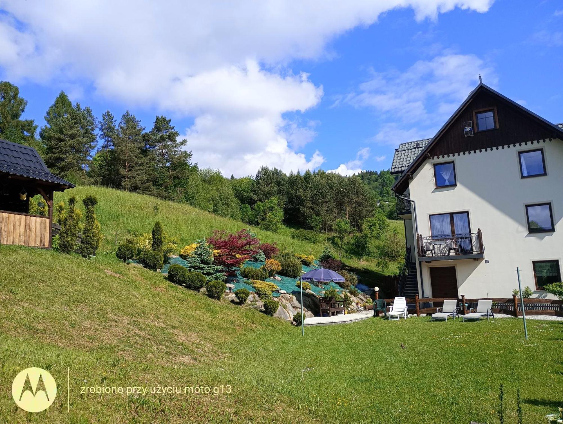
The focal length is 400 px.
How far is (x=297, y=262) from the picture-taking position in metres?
23.5

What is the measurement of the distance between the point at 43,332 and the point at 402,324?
12.1 m

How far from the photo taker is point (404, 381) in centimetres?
733

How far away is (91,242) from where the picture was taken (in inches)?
586

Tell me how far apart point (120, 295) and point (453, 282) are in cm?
1589

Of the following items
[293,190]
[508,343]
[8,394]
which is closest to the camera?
[8,394]

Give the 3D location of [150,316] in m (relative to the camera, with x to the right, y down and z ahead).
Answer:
(-3.58, 2.85, 11.02)

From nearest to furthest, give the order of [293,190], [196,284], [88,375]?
1. [88,375]
2. [196,284]
3. [293,190]

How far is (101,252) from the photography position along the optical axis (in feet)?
58.9

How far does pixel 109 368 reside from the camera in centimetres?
596

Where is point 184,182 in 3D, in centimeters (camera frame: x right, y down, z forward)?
(-1177, -351, 4872)

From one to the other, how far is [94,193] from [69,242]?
1710 centimetres

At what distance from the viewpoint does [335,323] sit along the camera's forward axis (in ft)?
54.0

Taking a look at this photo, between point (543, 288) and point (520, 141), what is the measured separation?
693 centimetres

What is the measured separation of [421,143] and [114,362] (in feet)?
75.6

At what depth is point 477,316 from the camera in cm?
1486

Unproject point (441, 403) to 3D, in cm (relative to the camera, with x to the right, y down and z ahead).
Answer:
(239, 286, 602)

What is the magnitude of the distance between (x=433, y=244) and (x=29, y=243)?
17.5 metres

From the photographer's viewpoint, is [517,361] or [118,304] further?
[118,304]

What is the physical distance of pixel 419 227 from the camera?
20.8m

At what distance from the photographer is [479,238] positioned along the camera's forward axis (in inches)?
758

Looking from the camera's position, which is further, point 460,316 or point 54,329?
point 460,316

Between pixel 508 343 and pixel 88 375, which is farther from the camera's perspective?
pixel 508 343
